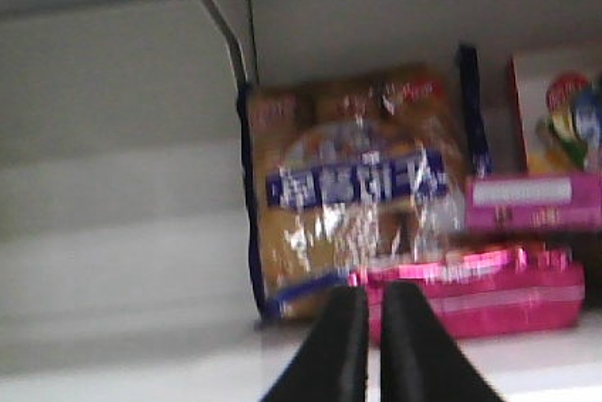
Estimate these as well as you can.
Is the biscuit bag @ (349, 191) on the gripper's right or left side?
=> Left.
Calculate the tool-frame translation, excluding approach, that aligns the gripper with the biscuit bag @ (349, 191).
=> 1.1 cm left; 14.0 cm down.
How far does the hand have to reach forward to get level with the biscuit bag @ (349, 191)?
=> 38.7 cm.
